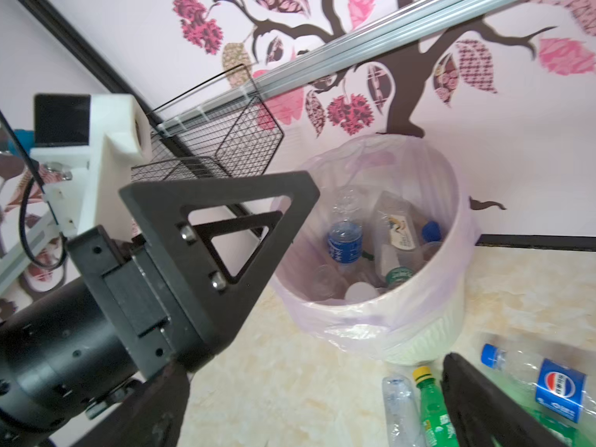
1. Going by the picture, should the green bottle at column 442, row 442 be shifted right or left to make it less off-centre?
Left
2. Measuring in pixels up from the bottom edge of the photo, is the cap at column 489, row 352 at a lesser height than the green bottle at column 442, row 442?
No
